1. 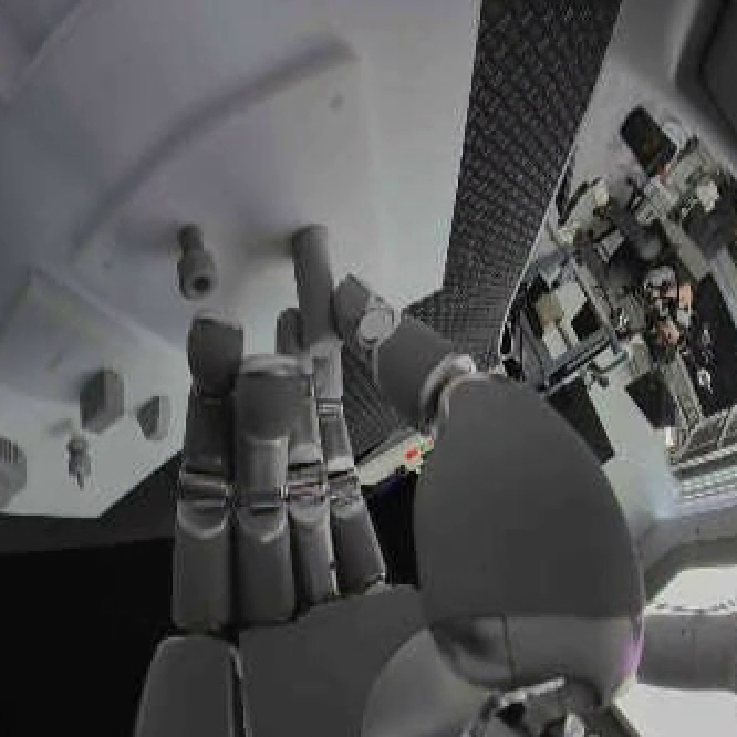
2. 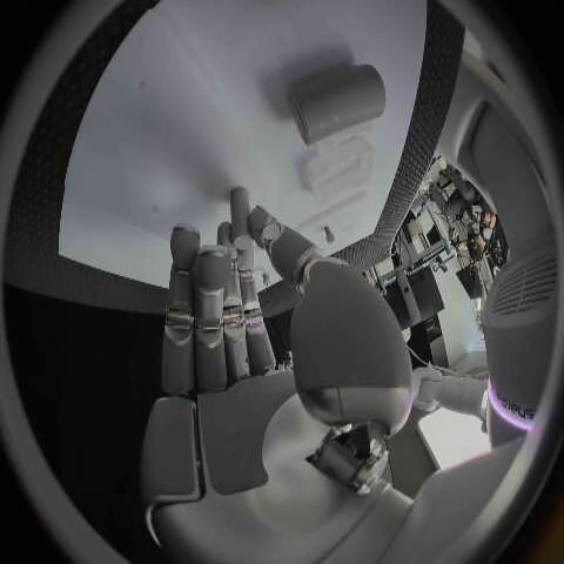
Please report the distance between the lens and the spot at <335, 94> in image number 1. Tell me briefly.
The spot at <335, 94> in image number 1 sits about 8.3cm away.
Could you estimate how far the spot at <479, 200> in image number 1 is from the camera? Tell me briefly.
The camera is 17.3cm from the spot at <479, 200> in image number 1.
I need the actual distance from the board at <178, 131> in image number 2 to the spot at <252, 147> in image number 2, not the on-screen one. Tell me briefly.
Roughly 5.4cm.
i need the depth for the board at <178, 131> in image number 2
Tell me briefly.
It's 6.8cm away.
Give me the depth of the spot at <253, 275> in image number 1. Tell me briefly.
The spot at <253, 275> in image number 1 sits about 13.1cm away.
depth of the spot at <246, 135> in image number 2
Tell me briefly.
Depth: 9.2cm.
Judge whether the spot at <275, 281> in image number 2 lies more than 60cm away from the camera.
nope
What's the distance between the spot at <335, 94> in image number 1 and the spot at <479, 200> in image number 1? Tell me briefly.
Best guess: 12.2cm.
